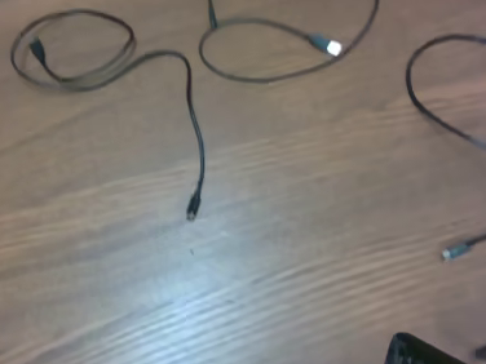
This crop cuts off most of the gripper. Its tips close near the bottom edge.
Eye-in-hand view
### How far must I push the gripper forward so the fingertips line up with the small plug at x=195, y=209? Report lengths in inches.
Still 15.1in.

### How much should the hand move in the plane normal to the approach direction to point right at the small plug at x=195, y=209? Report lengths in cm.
It's 1.3cm to the right and 14.7cm down in the gripper's frame.

